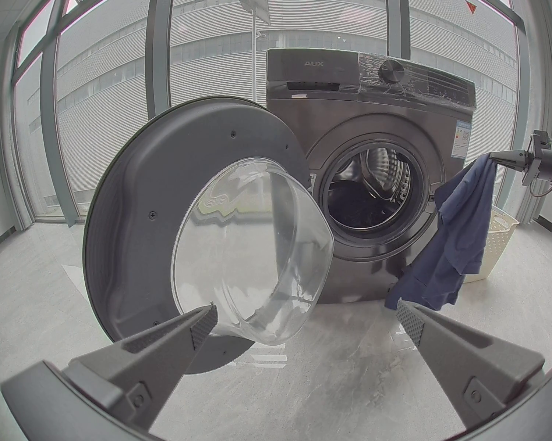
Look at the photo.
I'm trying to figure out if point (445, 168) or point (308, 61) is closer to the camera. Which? Point (308, 61)
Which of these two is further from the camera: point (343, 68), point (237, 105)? Point (343, 68)
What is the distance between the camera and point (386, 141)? 0.407 m
